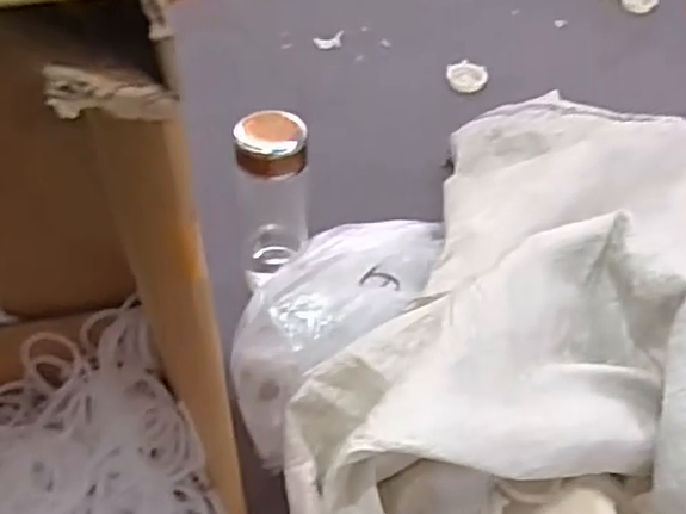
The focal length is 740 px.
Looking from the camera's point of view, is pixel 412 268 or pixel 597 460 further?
pixel 412 268

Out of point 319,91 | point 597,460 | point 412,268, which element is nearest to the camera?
point 597,460

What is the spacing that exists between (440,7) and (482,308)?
0.90 m

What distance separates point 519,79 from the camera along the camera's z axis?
114.8 centimetres

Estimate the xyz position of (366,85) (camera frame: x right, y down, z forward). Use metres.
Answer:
(0.035, -0.253, 1.136)

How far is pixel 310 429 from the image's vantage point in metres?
0.58

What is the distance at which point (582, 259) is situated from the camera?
58.9 centimetres

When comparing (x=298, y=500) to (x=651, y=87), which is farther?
(x=651, y=87)

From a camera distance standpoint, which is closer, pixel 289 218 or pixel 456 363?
pixel 456 363

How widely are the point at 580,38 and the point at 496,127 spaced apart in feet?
1.46

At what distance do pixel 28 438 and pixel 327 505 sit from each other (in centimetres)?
24.4

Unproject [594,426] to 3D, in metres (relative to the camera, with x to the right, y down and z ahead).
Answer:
(0.173, 0.118, 0.502)

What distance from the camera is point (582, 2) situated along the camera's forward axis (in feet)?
4.32

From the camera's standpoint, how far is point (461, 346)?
51.4 centimetres

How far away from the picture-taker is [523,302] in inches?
21.61

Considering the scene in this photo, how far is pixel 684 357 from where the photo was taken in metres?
0.51

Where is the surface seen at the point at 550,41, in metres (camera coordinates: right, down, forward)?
(0.333, -0.341, 1.228)

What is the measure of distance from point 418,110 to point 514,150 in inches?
10.07

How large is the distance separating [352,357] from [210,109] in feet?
1.74

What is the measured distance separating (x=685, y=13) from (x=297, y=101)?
0.74 metres

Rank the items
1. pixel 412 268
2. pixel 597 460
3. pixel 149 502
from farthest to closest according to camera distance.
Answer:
1. pixel 412 268
2. pixel 149 502
3. pixel 597 460

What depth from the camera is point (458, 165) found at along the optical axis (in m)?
0.90

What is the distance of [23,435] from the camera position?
558mm
